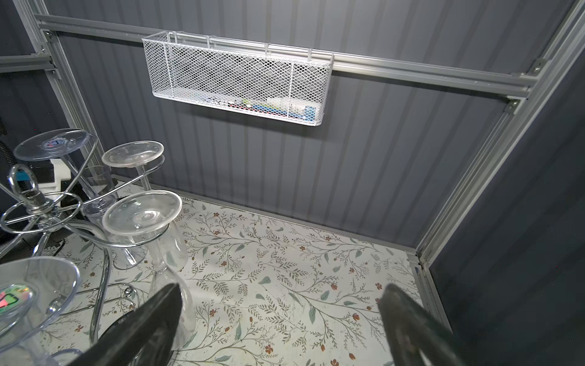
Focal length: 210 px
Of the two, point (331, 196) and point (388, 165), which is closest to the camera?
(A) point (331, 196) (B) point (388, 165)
(B)
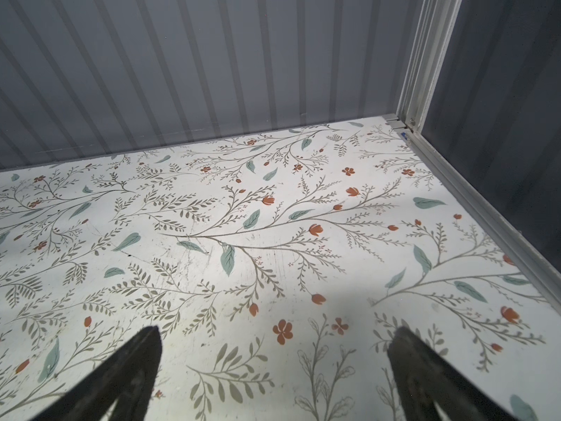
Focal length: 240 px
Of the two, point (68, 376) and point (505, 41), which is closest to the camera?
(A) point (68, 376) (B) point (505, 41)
(A)
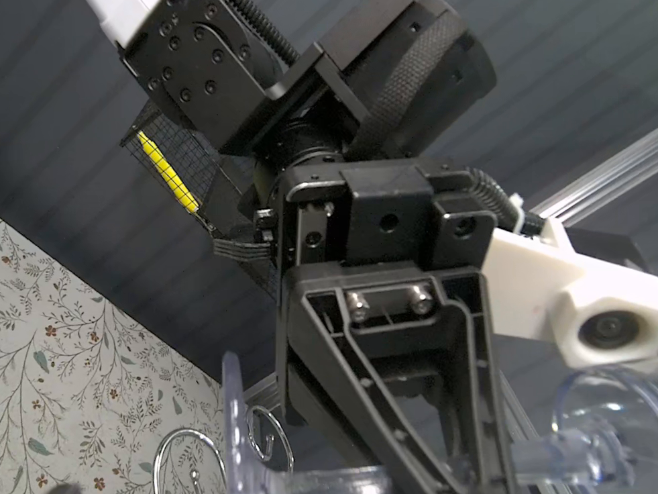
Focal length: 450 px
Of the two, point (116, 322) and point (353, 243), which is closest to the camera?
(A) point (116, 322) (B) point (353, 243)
(B)
